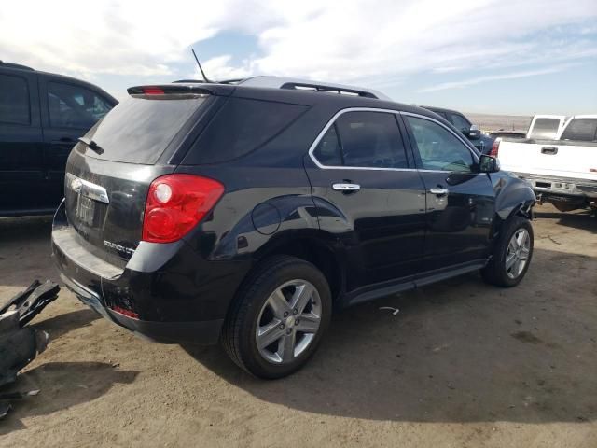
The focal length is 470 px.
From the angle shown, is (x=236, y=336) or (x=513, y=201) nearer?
(x=236, y=336)

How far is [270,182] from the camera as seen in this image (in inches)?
107

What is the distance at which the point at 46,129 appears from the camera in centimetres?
538

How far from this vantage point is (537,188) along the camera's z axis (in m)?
7.76

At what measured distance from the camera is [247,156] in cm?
270

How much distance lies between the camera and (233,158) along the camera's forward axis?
2.64 metres

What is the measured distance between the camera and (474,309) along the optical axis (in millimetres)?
4273

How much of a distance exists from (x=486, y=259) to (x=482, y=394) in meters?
1.90

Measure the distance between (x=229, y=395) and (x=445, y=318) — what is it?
2090 millimetres

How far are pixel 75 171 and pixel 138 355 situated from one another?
130 cm

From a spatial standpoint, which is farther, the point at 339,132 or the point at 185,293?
the point at 339,132

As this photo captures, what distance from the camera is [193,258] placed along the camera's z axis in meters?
2.46

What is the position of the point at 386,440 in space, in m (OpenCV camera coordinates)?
(0.46, 1.14, 2.49)

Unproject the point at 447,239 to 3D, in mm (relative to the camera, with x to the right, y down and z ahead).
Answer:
(1250, 129, 3971)

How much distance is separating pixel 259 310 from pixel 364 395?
835 mm

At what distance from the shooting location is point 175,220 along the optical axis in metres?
2.43

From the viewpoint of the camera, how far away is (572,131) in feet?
29.5

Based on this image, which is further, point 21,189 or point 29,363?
point 21,189

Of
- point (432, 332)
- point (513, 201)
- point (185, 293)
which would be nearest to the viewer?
point (185, 293)

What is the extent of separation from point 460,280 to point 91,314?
364 centimetres

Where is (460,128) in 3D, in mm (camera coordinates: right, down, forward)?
(4278, -2528, 12492)

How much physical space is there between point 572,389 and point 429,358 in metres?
0.89

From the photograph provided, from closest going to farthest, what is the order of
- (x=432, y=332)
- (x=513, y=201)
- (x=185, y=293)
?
1. (x=185, y=293)
2. (x=432, y=332)
3. (x=513, y=201)
